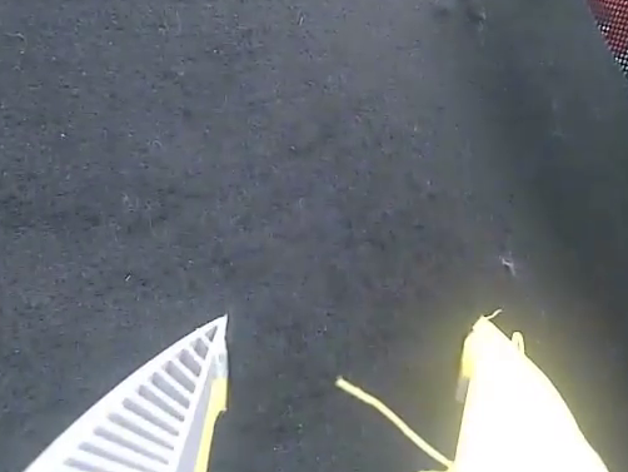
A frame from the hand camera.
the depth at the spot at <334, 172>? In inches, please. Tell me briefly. The z-distance from the camera to the spot at <334, 172> is 11 in.
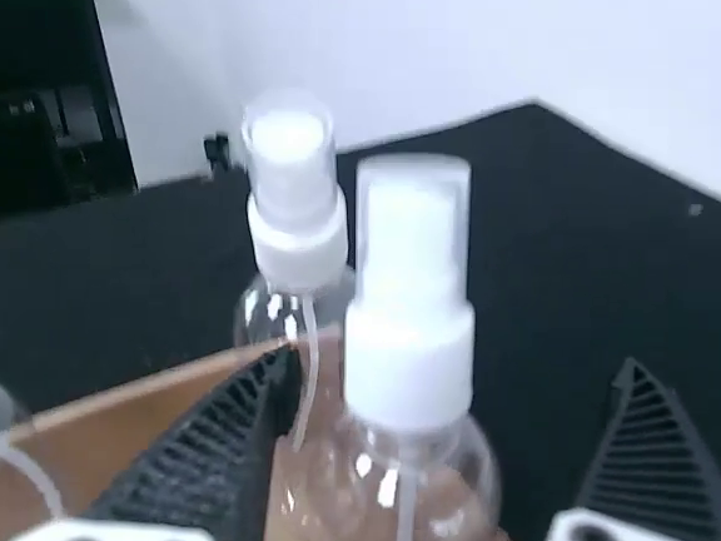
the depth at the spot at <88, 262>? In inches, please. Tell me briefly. The z-distance from the camera to the spot at <88, 262> is 12 in.
